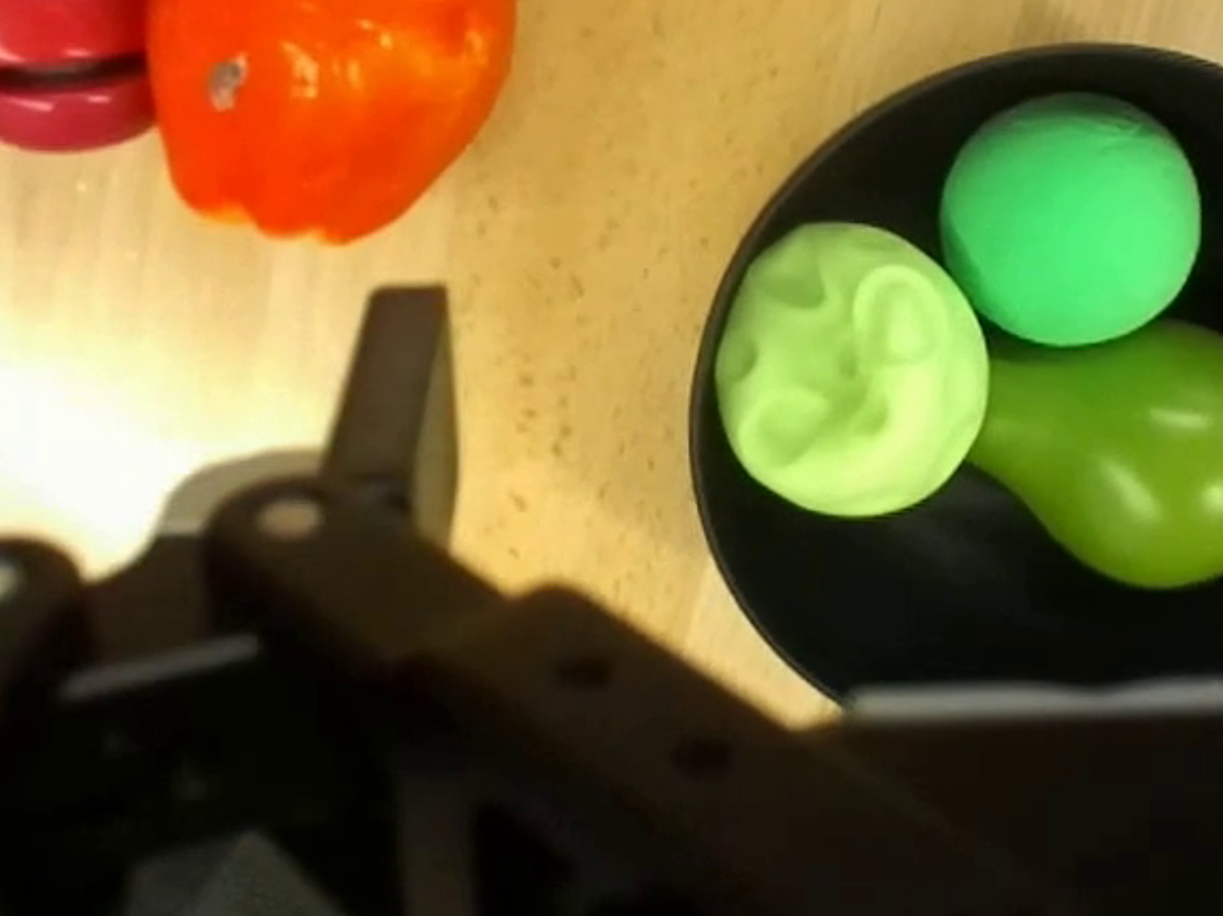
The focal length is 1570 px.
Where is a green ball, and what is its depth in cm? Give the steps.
Pixel: (1073, 215)
Edge pixels: (938, 219), (1200, 219)
Apparent span = 1200 - 938 = 262 px
True span ~ 5.6 cm
Distance from the camera = focal length * true span / apparent span = 1570 * 5.6 / 262 = 33.6 cm
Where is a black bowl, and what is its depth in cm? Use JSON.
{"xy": [1013, 629], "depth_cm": 41.3}
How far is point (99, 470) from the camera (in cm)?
41.5
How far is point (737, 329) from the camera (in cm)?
34.1
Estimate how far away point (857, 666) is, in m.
0.387
